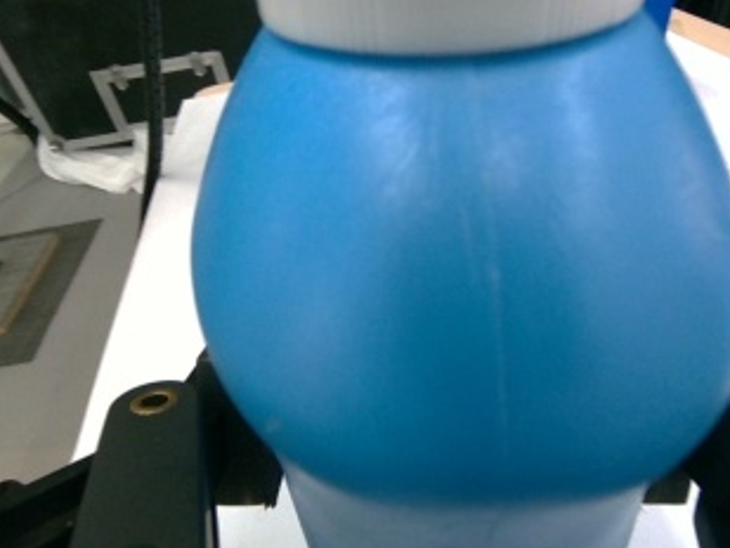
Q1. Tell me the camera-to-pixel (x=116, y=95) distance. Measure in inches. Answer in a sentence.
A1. Pixel (x=116, y=95) sits 71.2 inches from the camera.

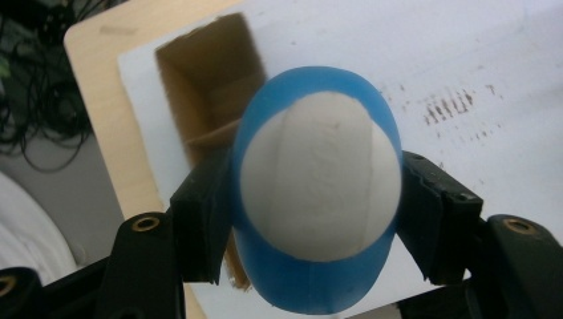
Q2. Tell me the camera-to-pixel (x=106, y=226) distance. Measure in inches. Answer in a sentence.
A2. Pixel (x=106, y=226) sits 42.2 inches from the camera.

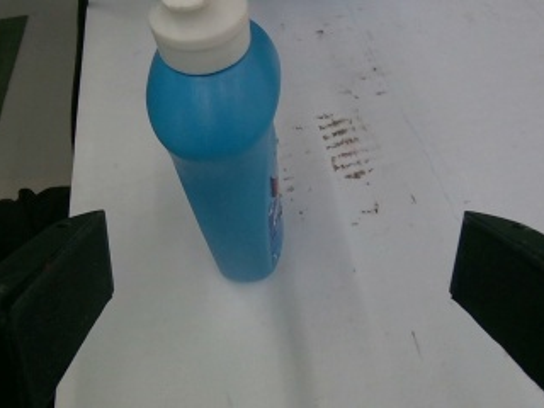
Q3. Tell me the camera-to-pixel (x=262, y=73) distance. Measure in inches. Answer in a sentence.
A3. Pixel (x=262, y=73) sits 5.2 inches from the camera.

